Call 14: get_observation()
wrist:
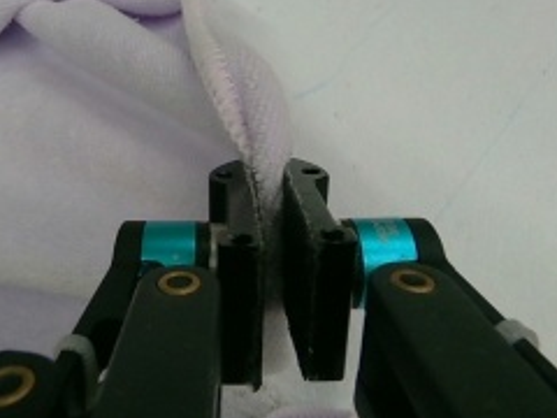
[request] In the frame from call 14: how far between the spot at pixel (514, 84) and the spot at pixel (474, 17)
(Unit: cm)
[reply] 3.8 cm
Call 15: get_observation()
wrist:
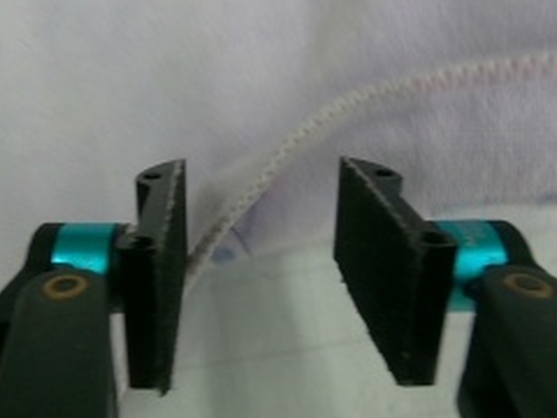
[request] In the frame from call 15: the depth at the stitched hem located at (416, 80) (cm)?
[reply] 13.1 cm
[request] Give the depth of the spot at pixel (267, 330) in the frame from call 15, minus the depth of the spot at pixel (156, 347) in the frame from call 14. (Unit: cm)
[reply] 7.6 cm
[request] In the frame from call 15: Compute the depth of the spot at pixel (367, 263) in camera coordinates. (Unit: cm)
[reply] 9.4 cm
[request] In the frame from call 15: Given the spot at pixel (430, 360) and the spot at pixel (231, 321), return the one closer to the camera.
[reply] the spot at pixel (430, 360)
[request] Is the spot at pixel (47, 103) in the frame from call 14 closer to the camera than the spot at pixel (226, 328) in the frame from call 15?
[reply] no
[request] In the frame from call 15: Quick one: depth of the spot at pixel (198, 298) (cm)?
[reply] 13.4 cm
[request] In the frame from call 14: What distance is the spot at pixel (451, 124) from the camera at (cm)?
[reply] 22.6 cm
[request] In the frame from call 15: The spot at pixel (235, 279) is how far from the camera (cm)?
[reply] 13.4 cm
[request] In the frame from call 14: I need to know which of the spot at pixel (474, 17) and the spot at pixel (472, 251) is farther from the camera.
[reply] the spot at pixel (474, 17)
